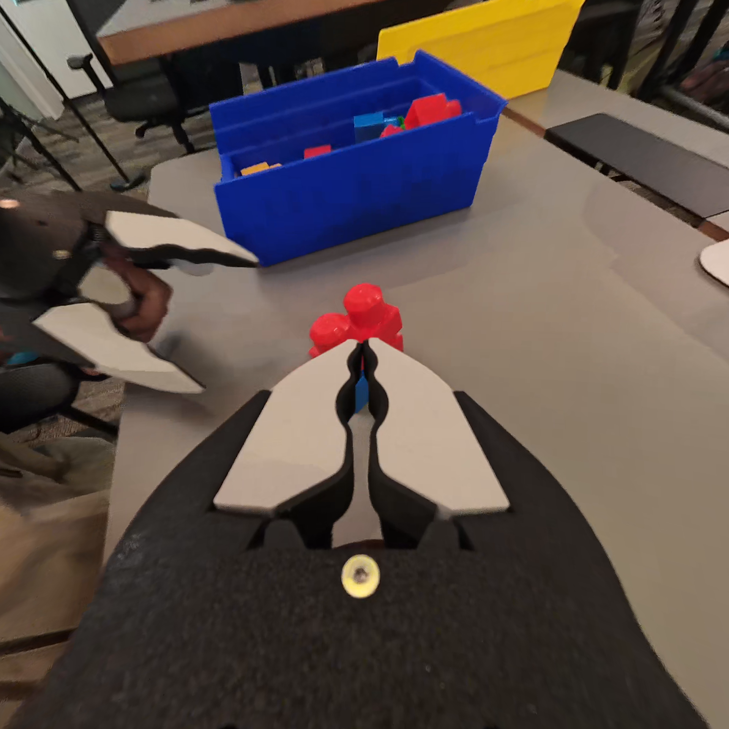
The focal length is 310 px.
### Checking: how far is point (x=162, y=84) from point (x=149, y=126)?
A: 0.240 m B: 0.129 m C: 0.069 m D: 0.037 m
A: 0.240 m

### Seen from the camera, which is farther off, point (x=421, y=11) or point (x=289, y=299)?
A: point (x=289, y=299) B: point (x=421, y=11)
B: point (x=421, y=11)

### Report the depth value at point (x=149, y=126).
A: 1.749 m B: 4.066 m C: 2.667 m D: 6.200 m
A: 1.749 m

### Tell me how far into the scene point (x=332, y=48) sits, measured from the camera.
A: 0.103 m B: 0.314 m C: 0.548 m D: 0.180 m
C: 0.548 m

